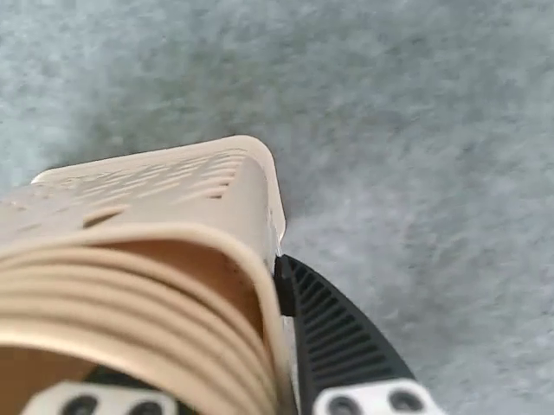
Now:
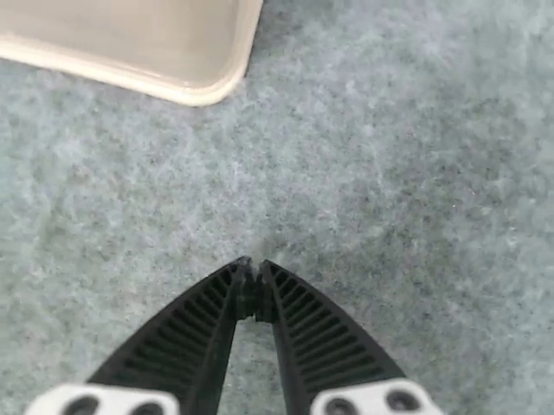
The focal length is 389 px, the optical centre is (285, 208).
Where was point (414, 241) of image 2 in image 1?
hidden
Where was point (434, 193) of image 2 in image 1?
hidden
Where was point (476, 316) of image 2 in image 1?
hidden
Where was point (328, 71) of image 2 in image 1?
hidden
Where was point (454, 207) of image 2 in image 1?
hidden
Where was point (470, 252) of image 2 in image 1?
hidden
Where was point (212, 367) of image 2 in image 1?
on the gripper
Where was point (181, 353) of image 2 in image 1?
on the gripper
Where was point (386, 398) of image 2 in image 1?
on the gripper
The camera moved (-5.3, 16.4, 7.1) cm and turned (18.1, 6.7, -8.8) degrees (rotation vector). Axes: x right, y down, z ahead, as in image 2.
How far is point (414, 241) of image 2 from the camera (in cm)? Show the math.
Match in image 1: hidden, so can't triangulate
Depth by eye: about 14.0 cm
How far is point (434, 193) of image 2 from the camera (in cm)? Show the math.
Match in image 1: hidden, so can't triangulate
Depth by eye: about 14.2 cm
